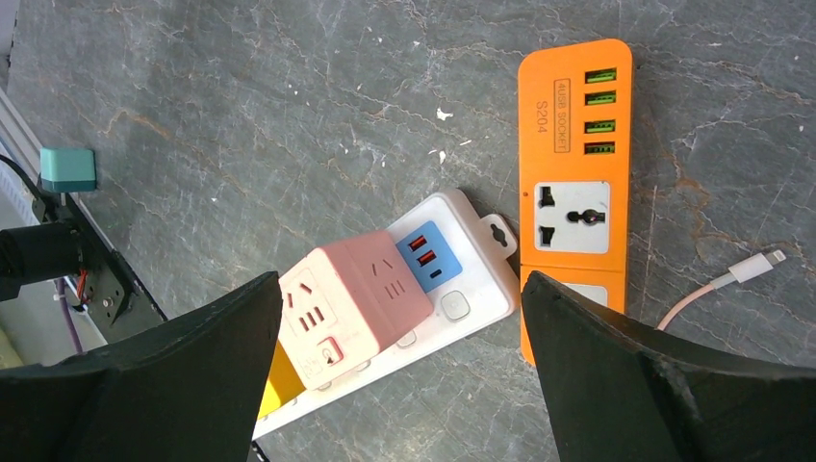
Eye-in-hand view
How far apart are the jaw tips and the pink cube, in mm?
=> 53
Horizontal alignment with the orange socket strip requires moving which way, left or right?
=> right
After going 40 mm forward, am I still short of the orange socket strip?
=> yes
